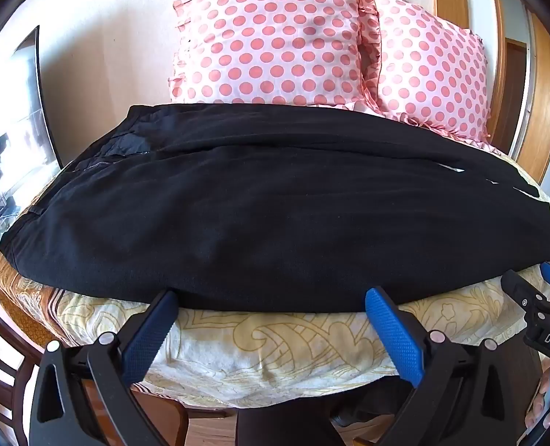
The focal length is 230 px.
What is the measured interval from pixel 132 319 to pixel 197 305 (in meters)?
0.04

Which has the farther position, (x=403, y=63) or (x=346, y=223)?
(x=403, y=63)

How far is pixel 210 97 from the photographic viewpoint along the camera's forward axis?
16.88 inches

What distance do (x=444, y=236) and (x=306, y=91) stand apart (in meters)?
0.41

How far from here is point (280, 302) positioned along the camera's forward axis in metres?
0.11

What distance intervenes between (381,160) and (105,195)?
1.002 feet

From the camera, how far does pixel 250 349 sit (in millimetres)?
93

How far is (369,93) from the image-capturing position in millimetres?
432

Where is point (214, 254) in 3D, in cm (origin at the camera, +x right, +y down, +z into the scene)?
(-3.5, 1.8, 12.7)

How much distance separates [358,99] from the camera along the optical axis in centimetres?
43.0

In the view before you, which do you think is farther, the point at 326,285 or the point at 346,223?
the point at 346,223

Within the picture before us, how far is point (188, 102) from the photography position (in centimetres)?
44.5

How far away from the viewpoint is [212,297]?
108mm

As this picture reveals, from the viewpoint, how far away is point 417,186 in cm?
18.9

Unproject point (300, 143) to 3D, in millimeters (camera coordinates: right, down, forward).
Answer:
(30, -94, 251)

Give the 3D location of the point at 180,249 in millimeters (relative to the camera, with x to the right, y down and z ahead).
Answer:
(-58, 16, 129)

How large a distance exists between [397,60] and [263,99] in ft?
1.15

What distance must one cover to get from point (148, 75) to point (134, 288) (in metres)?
0.67

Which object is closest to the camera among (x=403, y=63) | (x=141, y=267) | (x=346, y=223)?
(x=141, y=267)

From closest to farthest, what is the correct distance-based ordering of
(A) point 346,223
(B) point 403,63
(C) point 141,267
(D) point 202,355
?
(D) point 202,355, (C) point 141,267, (A) point 346,223, (B) point 403,63

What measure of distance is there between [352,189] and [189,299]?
15.3 cm

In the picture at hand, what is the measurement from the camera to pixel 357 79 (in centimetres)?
41.7

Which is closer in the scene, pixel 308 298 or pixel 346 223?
pixel 308 298
